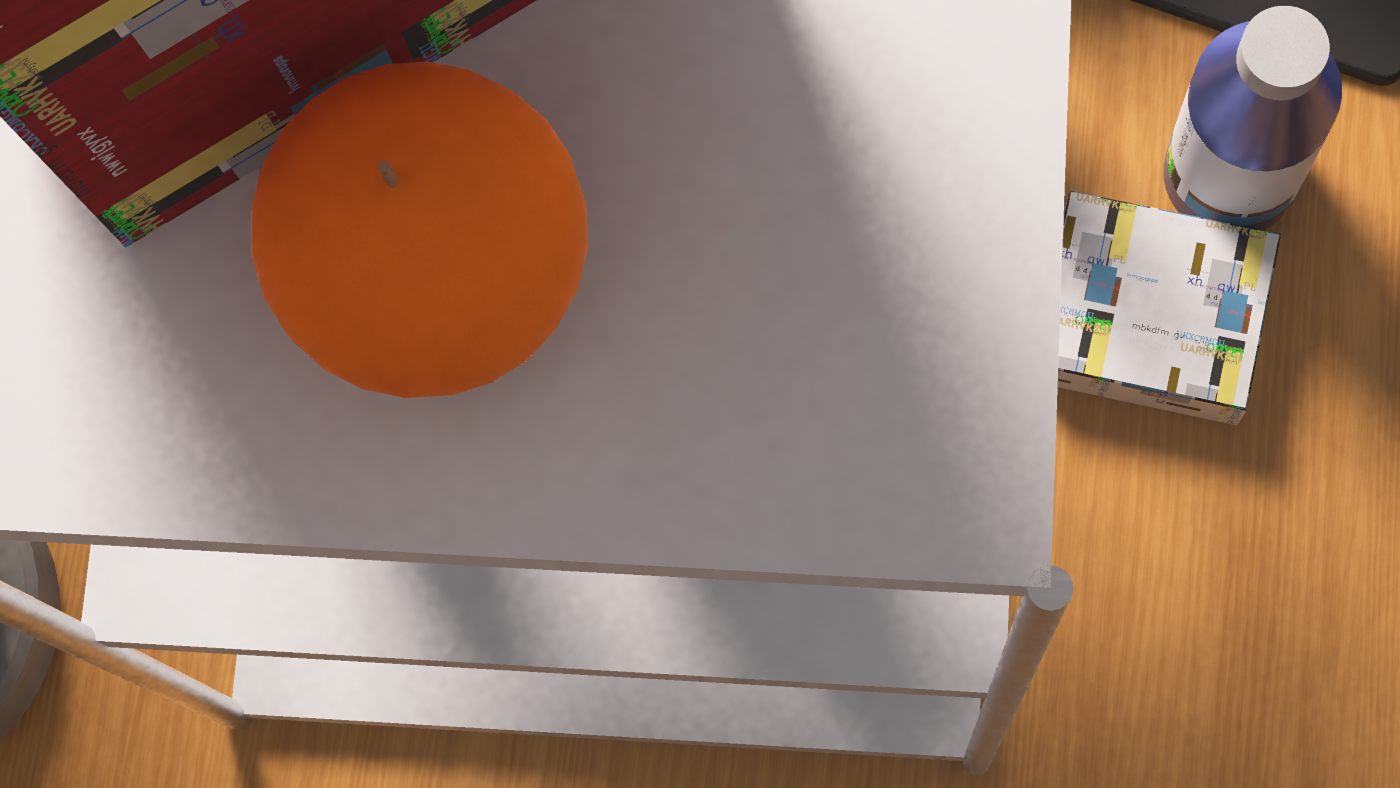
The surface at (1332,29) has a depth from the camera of 102.2 cm.
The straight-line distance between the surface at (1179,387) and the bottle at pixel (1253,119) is 11.5 cm.
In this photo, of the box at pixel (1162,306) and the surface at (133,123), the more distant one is the box at pixel (1162,306).
